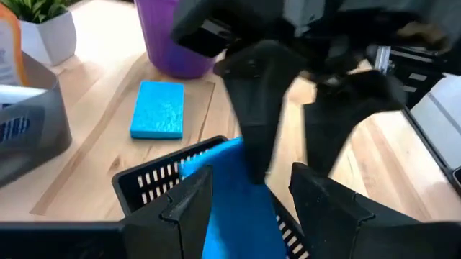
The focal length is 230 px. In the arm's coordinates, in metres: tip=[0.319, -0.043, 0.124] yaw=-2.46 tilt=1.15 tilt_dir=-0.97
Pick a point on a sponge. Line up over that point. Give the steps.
Sponge: pixel (238, 201)
Where the gripper would land: (237, 211)
Offset right in the image ≈ 0.000 m
Offset up in the image ≈ 0.005 m
Image right, in the arm's axes = (cos(yaw), sin(yaw)) = (cos(-2.46), sin(-2.46)) = (-0.777, -0.630)
Image up, in the arm's axes = (-sin(yaw), cos(yaw)) = (0.630, -0.777)
Move = offset right · image right + offset up · image up = 0.000 · (-0.777, -0.630) + 0.005 · (0.630, -0.777) = (0.003, -0.004) m
Target = tip + move = (0.319, -0.043) + (0.003, -0.004) = (0.322, -0.047) m
Distance to move = √(0.003² + (-0.004)²) = 0.005 m
Lined up before the move (within 0.02 m)? 0.005 < 0.02, so yes
